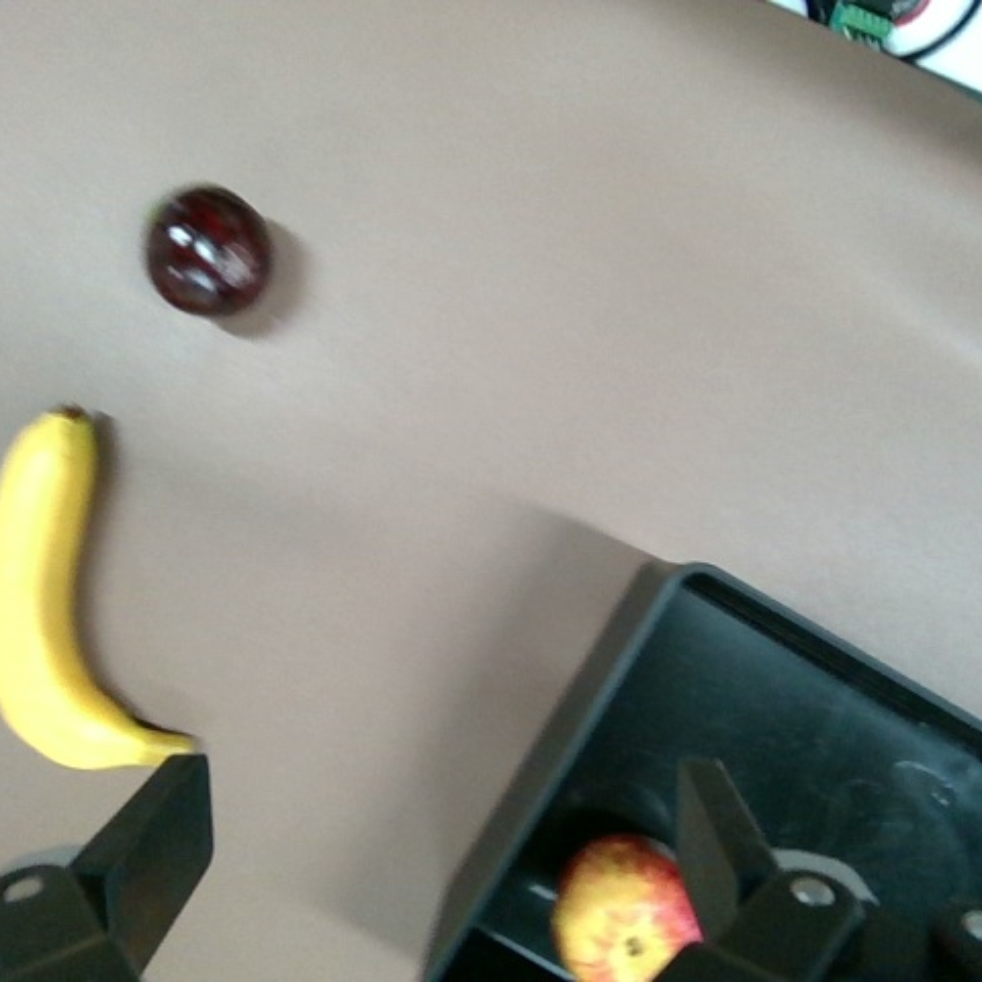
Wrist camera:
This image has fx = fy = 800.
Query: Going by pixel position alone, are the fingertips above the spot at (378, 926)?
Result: yes
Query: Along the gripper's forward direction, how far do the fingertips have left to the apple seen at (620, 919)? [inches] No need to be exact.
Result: 7
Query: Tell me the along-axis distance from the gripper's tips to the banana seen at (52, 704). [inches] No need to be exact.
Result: 9
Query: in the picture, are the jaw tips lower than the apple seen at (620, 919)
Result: no
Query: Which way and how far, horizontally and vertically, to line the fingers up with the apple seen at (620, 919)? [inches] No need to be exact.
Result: right by 3 and down by 6
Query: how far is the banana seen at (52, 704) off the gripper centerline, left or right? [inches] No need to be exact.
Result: left by 8
